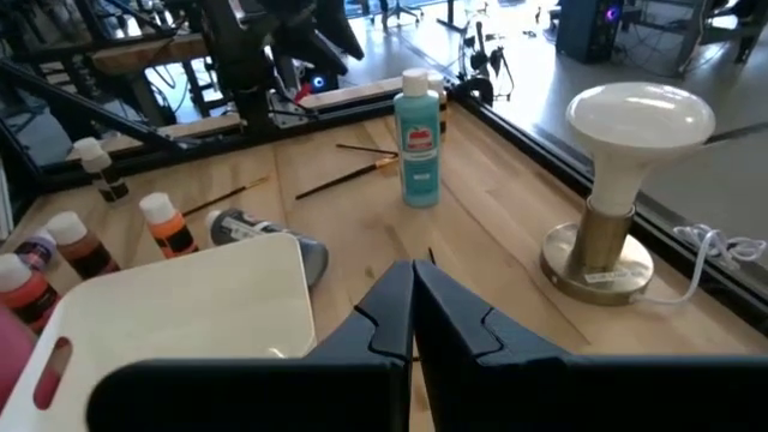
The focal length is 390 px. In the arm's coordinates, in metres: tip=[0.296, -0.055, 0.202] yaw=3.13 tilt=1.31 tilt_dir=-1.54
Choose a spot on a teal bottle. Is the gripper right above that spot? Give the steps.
Teal bottle: pixel (417, 102)
Where the gripper would land: below the picture
Error right in the picture ≈ 0.015 m
Error up in the picture ≈ 0.327 m
Picture right, in the arm's axes = (cos(yaw), sin(yaw)) = (cos(3.13), sin(3.13)) = (-1.000, 0.012)
Picture up, in the arm's axes = (-sin(yaw), cos(yaw)) = (-0.012, -1.000)
Move = error right × picture right + error up × picture up = 0.015 × (-1.000, 0.012) + 0.327 × (-0.012, -1.000) = (-0.019, -0.327) m
Goal = tip + move = (0.296, -0.055) + (-0.019, -0.327) = (0.277, -0.382) m
Length of the move = √((-0.019)² + (-0.327)²) = 0.328 m
Lined up (within 0.02 m)? 0.328 ≥ 0.02, so no
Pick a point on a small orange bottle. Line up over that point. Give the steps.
Small orange bottle: pixel (166, 223)
Where the gripper would land: below the picture
Error right in the picture ≈ -0.248 m
Error up in the picture ≈ 0.231 m
Picture right, in the arm's axes = (cos(yaw), sin(yaw)) = (cos(3.13), sin(3.13)) = (-1.000, 0.012)
Picture up, in the arm's axes = (-sin(yaw), cos(yaw)) = (-0.012, -1.000)
Move = error right × picture right + error up × picture up = -0.248 × (-1.000, 0.012) + 0.231 × (-0.012, -1.000) = (0.245, -0.234) m
Goal = tip + move = (0.296, -0.055) + (0.245, -0.234) = (0.541, -0.289) m
Length of the move = √(0.245² + (-0.234)²) = 0.339 m
Lined up to begin with (within 0.02 m)? 0.339 ≥ 0.02, so no
